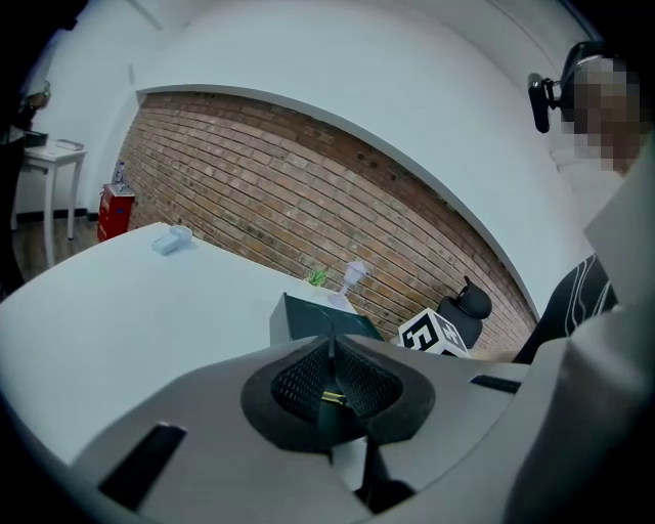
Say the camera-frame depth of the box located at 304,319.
0.269 m

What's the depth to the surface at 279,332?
0.239 m

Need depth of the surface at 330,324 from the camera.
0.294 m

